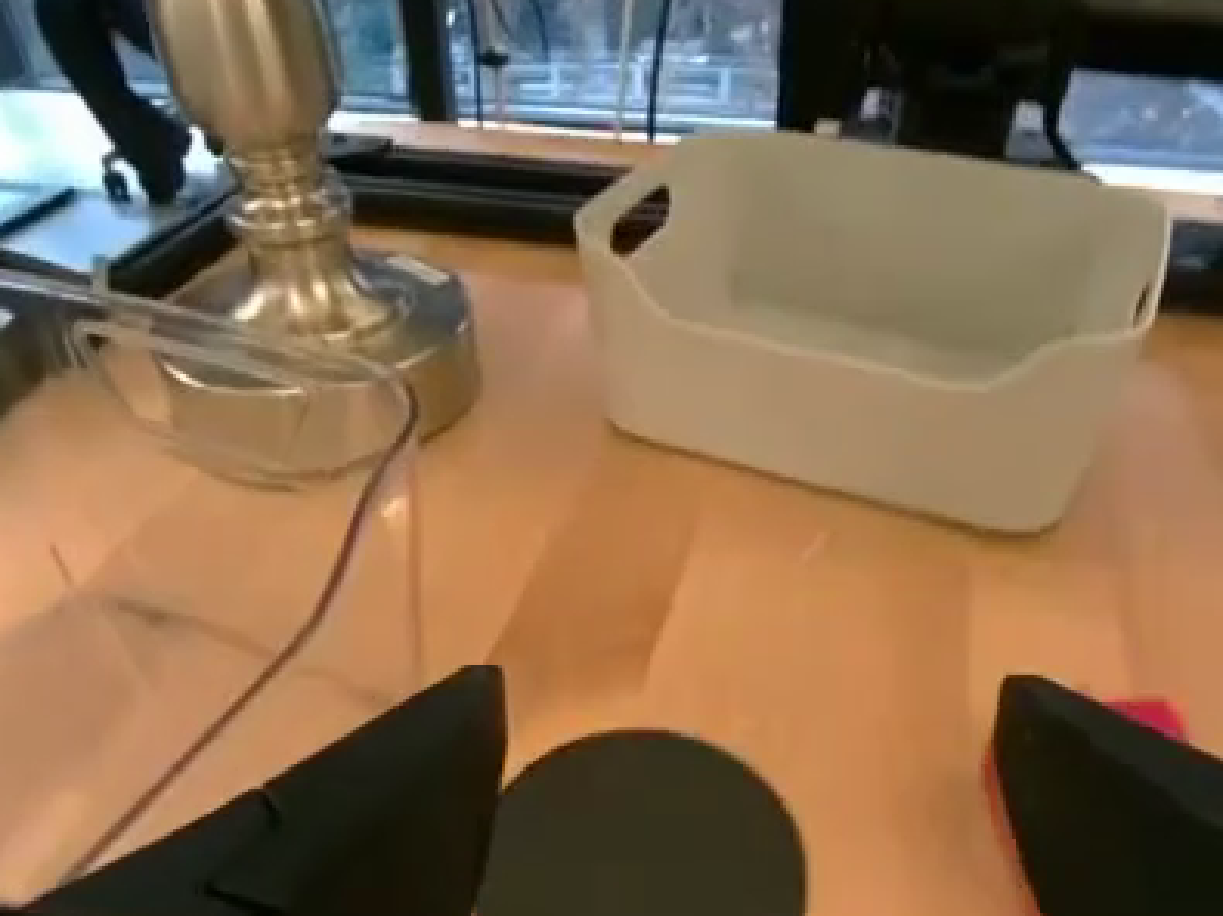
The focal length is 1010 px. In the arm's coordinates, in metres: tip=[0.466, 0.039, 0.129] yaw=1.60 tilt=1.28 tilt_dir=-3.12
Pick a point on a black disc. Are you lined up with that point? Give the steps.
Black disc: pixel (648, 874)
Going straight down, the gripper lands at: (725, 911)
Error right in the image ≈ -0.010 m
Error up in the image ≈ 0.005 m
Image right, in the arm's axes = (cos(yaw), sin(yaw)) = (cos(1.60), sin(1.60)) = (-0.029, 1.000)
Image up, in the arm's axes = (-sin(yaw), cos(yaw)) = (-1.000, -0.029)
Move = error right × image right + error up × image up = -0.010 × (-0.029, 1.000) + 0.005 × (-1.000, -0.029) = (-0.005, -0.010) m
Target = tip + move = (0.466, 0.039) + (-0.005, -0.010) = (0.461, 0.029) m
Length of the move = √((-0.005)² + (-0.010)²) = 0.011 m
Lined up (within 0.02 m)? 0.011 < 0.02, so yes
